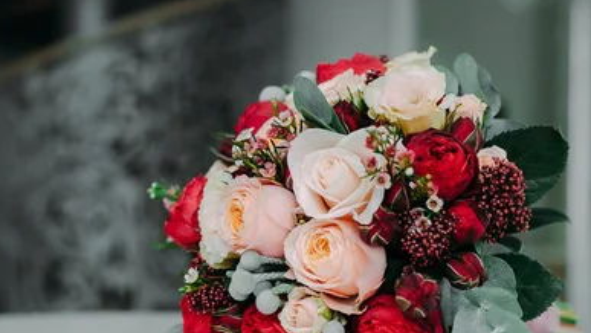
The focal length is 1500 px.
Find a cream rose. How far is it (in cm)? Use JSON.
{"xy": [335, 263], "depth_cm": 96.6}
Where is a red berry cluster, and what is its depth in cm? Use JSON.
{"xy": [503, 200], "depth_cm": 99.0}
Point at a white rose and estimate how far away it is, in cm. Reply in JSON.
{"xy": [335, 174], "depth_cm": 96.6}
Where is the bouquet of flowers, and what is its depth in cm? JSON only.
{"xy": [367, 237], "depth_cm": 98.3}
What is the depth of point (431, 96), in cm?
98.8
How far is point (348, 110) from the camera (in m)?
1.021
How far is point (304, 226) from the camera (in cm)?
99.0
